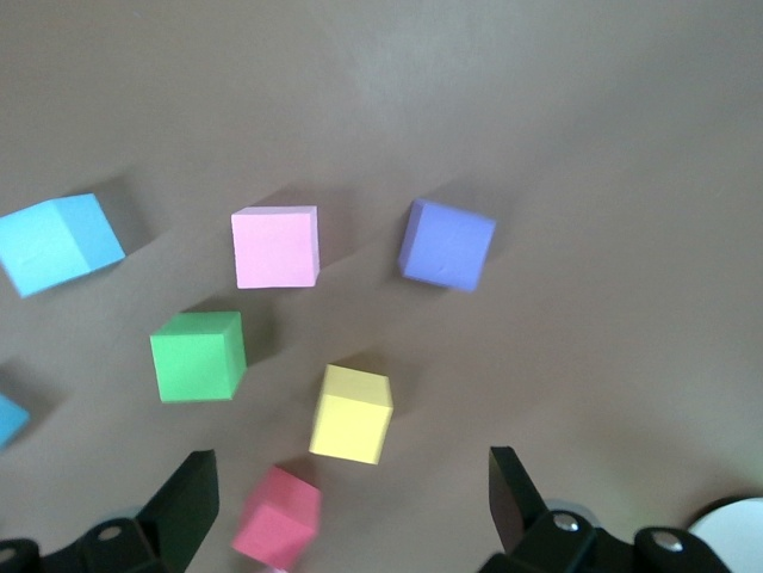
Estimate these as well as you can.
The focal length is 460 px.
To get to the pink block at (274, 238), does the yellow cube at (353, 412) need to travel up or down in the frame?
up
In image coordinates, must the green block at (199, 358) move up or down to reach the pink block at (274, 238)?
up
I need the green block at (199, 358) at the yellow cube at (353, 412). Do I move it left or right in the picture?
right
Please say whether the yellow cube at (353, 412) is too wide for gripper fingers that open to 120 millimetres.
No
